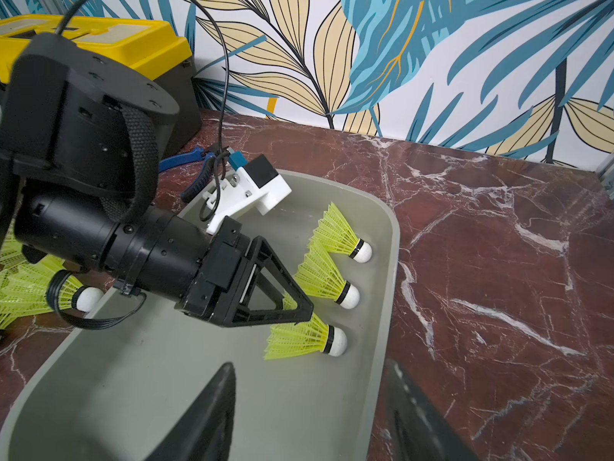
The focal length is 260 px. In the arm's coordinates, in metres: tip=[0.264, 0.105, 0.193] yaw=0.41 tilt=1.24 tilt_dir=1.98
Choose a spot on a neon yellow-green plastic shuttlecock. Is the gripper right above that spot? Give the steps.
Neon yellow-green plastic shuttlecock: at (311, 337)
Spot straight below the gripper: (310, 447)
Offset right in the picture ≈ 0.000 m
Offset up in the picture ≈ 0.075 m
Picture right, in the arm's axes = (cos(yaw), sin(yaw)) = (cos(0.41), sin(0.41)) = (0.917, 0.399)
Picture up, in the arm's axes = (-sin(yaw), cos(yaw)) = (-0.399, 0.917)
Move = offset right × picture right + offset up × picture up = 0.000 × (0.917, 0.399) + 0.075 × (-0.399, 0.917) = (-0.030, 0.069) m
Goal = tip + move = (0.264, 0.105) + (-0.030, 0.069) = (0.234, 0.174) m
Distance to move = √((-0.030)² + 0.069²) = 0.075 m
Lined up (within 0.02 m)? 0.075 ≥ 0.02, so no
